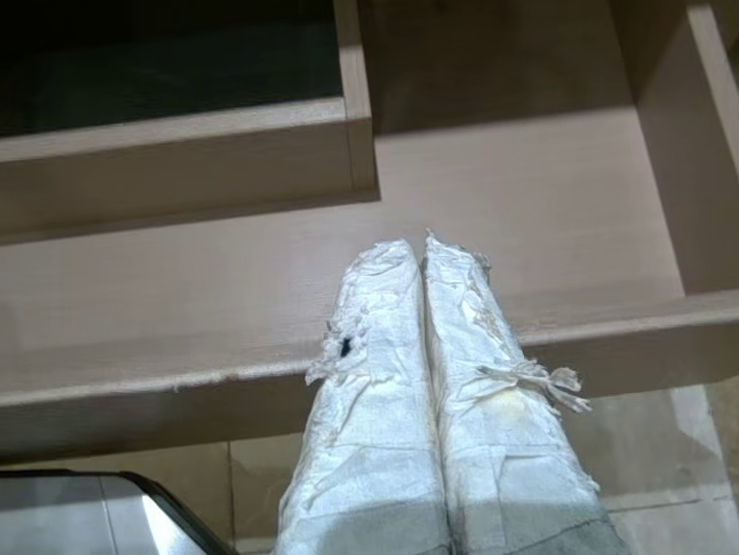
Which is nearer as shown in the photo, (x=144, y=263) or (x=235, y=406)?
(x=235, y=406)

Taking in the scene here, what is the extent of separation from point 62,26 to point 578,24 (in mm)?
523

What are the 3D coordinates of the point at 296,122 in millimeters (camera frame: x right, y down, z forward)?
(-53, -113, 495)

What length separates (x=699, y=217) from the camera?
530 mm

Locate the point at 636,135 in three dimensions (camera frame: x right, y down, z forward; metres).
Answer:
(0.242, -0.129, 0.616)

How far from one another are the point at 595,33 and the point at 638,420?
430 mm

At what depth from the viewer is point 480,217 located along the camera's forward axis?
59.0 centimetres

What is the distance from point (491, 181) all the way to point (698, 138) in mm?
168

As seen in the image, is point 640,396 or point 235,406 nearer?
point 235,406

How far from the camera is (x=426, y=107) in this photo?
24.77 inches

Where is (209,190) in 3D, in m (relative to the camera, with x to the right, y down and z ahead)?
(-0.135, -0.073, 0.566)

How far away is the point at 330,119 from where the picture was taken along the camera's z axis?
1.619ft

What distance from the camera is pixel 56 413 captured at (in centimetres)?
38.8

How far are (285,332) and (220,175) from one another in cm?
13.9

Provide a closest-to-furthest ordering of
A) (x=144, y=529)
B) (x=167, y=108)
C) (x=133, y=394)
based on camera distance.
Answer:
(x=133, y=394) < (x=144, y=529) < (x=167, y=108)

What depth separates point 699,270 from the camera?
536mm

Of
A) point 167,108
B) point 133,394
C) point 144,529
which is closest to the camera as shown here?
point 133,394

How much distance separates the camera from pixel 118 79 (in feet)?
2.221

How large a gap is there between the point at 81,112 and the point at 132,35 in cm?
10.1

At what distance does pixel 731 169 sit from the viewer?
1.583 feet

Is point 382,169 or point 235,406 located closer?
point 235,406

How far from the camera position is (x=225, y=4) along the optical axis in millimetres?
704

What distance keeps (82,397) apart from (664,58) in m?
0.513
